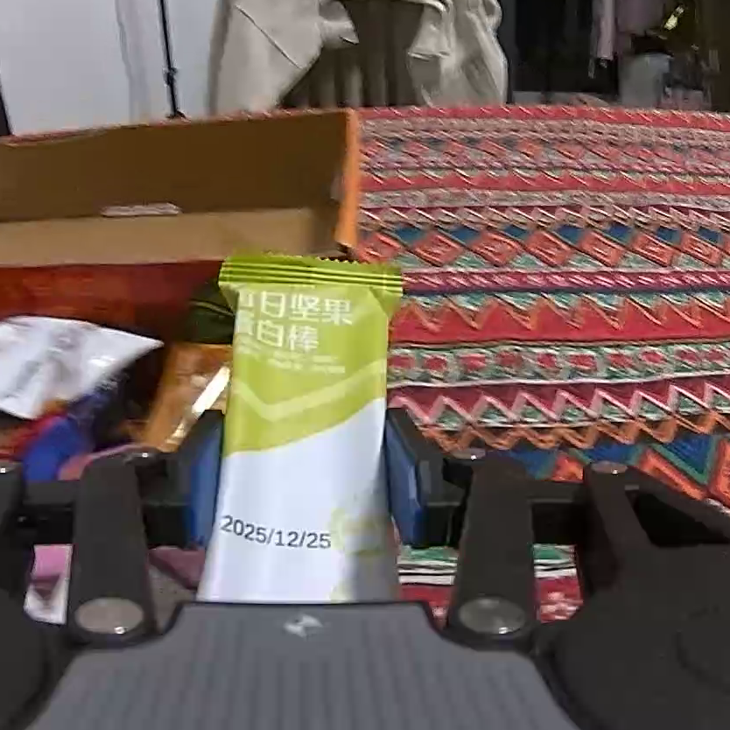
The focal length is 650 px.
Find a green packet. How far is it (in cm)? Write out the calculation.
Location: (281, 399)
Edges: (234, 354), (387, 348)
Apparent span = √((387 - 234)² + (354 - 348)²) = 153 px
Physical span ≈ 3.3 cm
Distance = focal length · physical span / apparent span = 650 · 3.3 / 153 = 14.0 cm
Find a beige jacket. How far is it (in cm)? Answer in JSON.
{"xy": [281, 12], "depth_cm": 115.4}
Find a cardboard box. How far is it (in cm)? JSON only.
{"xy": [106, 226], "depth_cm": 46.7}
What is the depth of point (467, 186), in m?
0.48
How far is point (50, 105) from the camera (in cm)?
146.3
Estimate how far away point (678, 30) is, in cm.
311.8
